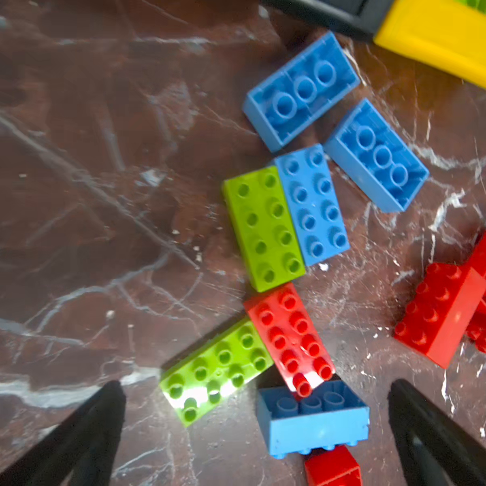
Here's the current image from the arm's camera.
For a straight-on approach to the lime green brick at (x=262, y=230), shift the end effector 0.1 in right and 0.9 in up.
The along-axis distance from the fingertips to the red brick at (x=290, y=336) works out to 2.4 in.
With respect to the gripper tips, the lateral displacement of the red brick at (x=290, y=336) is 0.8 in right.
In the gripper's forward direction, the gap from the tips to the lime green brick at (x=262, y=230) measures 3.2 in.
